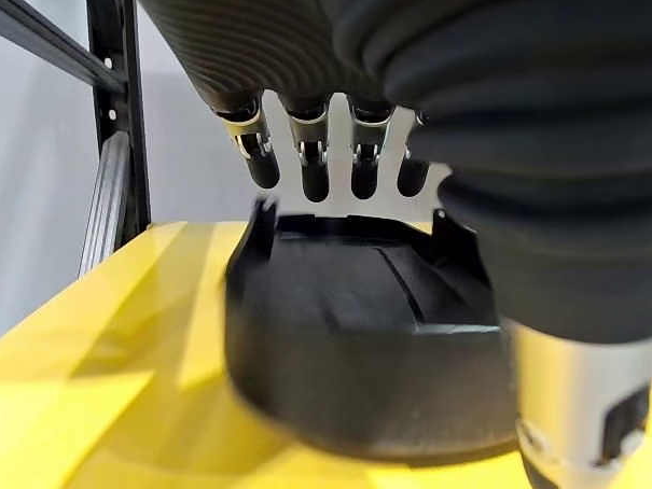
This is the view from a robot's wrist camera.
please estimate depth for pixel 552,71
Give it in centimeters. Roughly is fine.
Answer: 5 centimeters.
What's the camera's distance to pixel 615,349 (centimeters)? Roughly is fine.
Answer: 6 centimeters.
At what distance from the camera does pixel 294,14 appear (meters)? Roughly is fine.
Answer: 0.07 meters.
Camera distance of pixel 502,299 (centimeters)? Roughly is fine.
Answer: 7 centimeters.
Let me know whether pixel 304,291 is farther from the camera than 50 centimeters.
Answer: No.
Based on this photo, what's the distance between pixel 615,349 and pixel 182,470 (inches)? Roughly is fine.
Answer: 5 inches.
